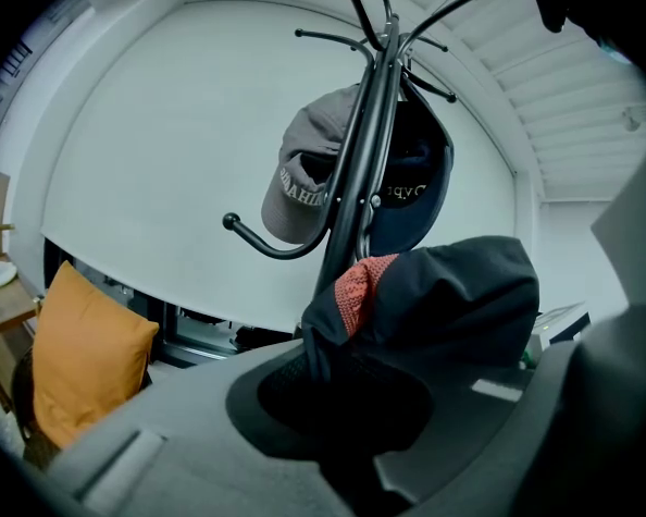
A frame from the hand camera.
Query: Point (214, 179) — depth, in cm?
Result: About 43.0 centimetres.
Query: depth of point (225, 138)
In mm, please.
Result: About 424 millimetres.
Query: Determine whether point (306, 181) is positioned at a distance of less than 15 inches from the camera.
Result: Yes.
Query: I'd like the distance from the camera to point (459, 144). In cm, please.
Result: About 74.6 centimetres.
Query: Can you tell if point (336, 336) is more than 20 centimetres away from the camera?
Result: No.
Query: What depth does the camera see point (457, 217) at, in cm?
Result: About 75.0 centimetres.
